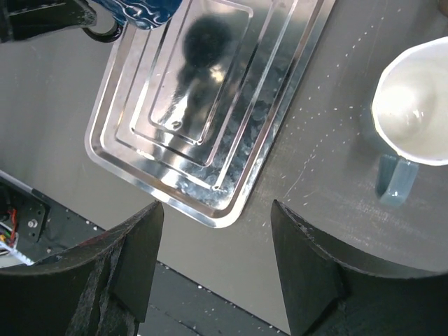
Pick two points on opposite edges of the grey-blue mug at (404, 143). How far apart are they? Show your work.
Actual span ≈ 10.5 cm
Edge pixels: (404, 51), (404, 200)
Span in the image = 200 - 51 = 149 px
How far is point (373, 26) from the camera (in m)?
0.287
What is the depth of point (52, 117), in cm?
43.6
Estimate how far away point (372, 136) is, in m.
0.293
